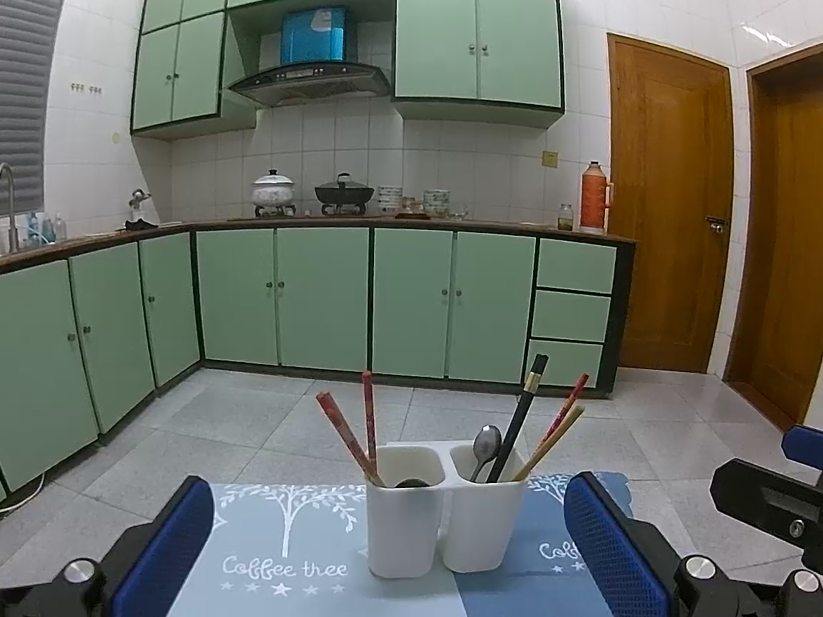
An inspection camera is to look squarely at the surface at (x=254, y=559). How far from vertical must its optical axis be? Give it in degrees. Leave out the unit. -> 0
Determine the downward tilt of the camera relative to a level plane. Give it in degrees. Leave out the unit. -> 14
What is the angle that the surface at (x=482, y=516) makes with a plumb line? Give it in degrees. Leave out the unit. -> 5
